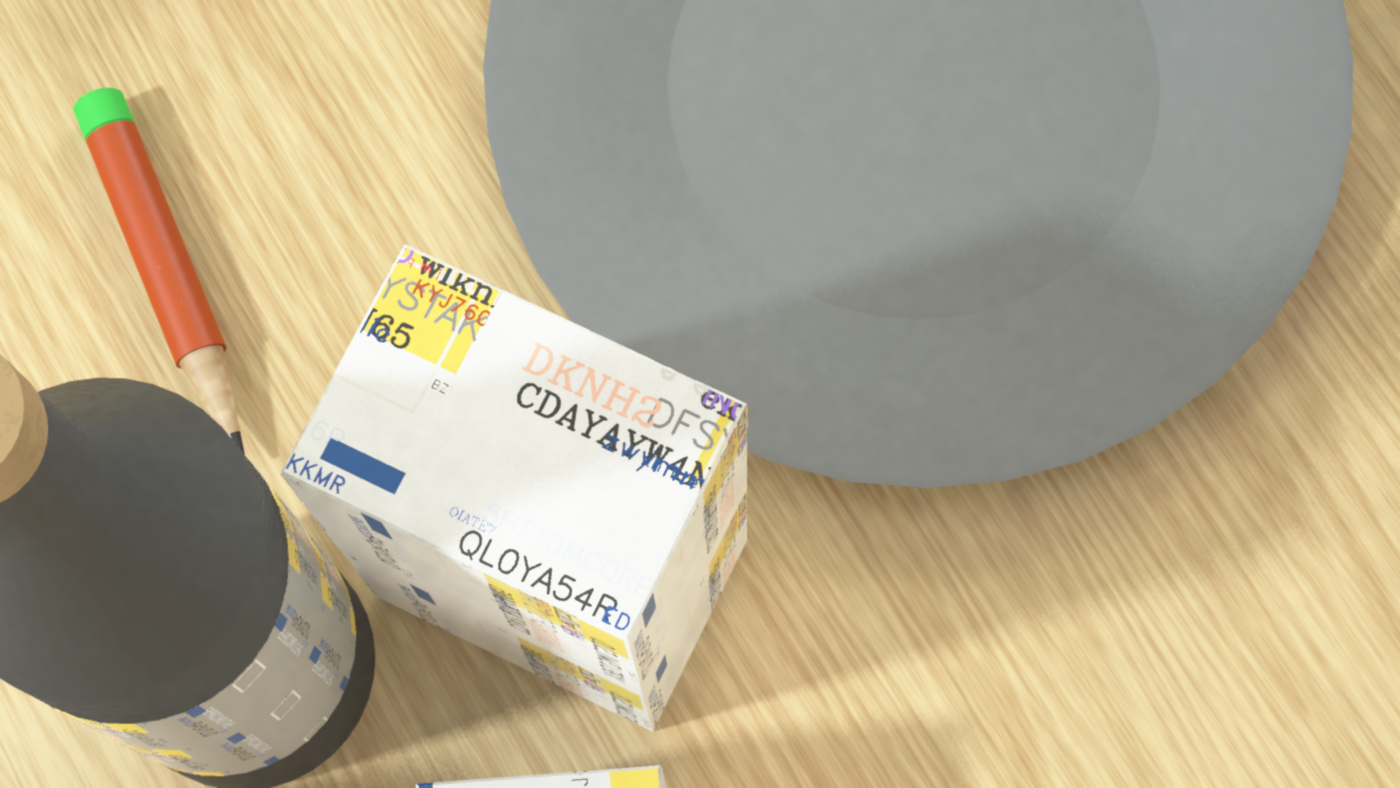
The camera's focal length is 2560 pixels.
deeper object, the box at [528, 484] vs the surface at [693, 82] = The surface at [693, 82].
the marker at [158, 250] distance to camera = 30.7 in.
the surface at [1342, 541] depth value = 30.2 in.
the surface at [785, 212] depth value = 31.2 in.
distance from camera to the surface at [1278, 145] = 30.9 in.
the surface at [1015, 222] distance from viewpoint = 31.2 in.
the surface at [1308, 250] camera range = 30.3 in.
